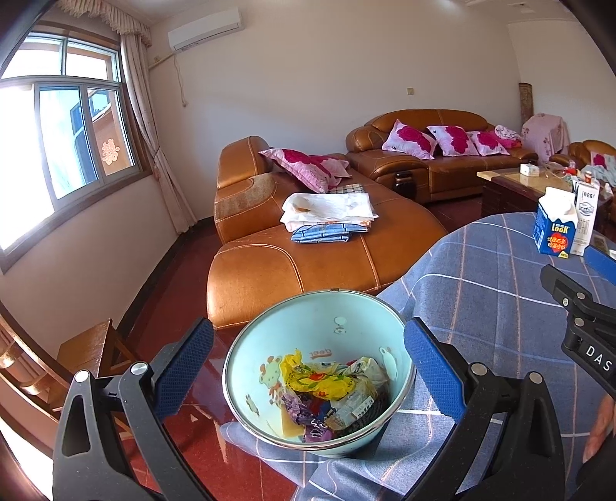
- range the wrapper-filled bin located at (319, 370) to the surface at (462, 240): 0.3m
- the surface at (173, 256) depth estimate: 2.1m
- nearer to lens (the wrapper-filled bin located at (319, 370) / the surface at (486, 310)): the surface at (486, 310)
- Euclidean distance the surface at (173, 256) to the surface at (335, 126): 2.2m
